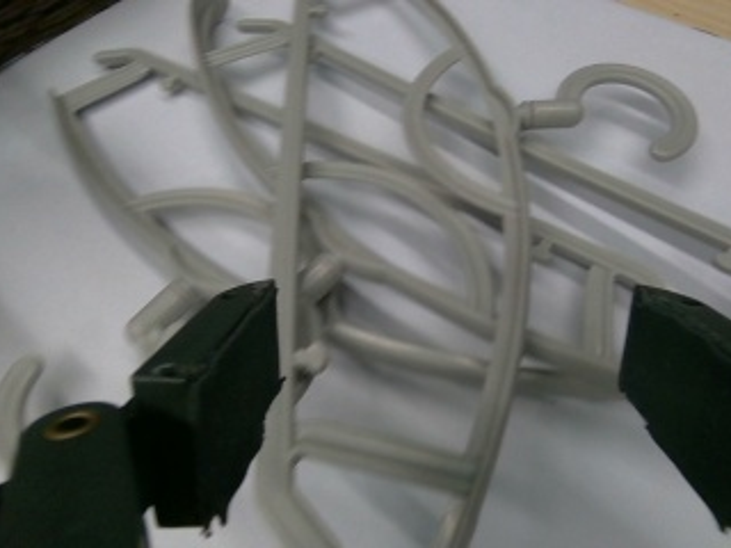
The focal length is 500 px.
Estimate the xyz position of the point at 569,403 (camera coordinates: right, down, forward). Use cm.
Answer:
(7.7, 4.8, 18.0)

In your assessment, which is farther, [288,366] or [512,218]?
[512,218]

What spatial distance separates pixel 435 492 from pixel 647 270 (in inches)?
4.68

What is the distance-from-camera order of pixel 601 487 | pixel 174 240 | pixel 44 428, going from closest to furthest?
pixel 44 428, pixel 601 487, pixel 174 240

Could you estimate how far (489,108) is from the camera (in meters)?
0.251

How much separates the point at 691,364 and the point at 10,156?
326 mm

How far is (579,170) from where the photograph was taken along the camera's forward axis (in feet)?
0.756

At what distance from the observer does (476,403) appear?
0.184m

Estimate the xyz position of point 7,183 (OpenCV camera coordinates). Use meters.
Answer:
(-0.184, -0.047, 0.269)

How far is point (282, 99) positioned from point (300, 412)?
17.5cm

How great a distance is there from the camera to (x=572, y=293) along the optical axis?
0.203 metres

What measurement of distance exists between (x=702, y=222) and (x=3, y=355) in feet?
0.966

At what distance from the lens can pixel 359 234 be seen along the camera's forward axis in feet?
0.751

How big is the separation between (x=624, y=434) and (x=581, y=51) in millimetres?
211

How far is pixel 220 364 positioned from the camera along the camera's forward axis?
2.85 inches

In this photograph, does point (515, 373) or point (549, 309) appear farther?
point (549, 309)

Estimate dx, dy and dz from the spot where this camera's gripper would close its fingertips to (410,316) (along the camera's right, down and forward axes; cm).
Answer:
(0.2, 0.9, 9.4)

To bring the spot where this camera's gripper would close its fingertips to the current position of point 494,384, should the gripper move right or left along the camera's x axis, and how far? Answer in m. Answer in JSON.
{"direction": "right", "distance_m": 0.030}

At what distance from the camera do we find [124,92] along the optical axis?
29.8 cm

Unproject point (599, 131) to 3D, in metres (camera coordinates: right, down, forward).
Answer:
(0.120, -0.073, 0.246)

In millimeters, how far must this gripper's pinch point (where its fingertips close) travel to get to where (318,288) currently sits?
87

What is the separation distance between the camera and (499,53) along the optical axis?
278mm

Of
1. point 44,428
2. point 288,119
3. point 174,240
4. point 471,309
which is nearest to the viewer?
point 44,428

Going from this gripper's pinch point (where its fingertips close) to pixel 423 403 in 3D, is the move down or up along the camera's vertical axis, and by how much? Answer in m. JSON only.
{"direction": "down", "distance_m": 0.040}

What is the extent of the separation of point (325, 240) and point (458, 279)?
0.196ft

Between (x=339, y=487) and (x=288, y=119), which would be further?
(x=288, y=119)

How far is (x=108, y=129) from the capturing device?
283 mm
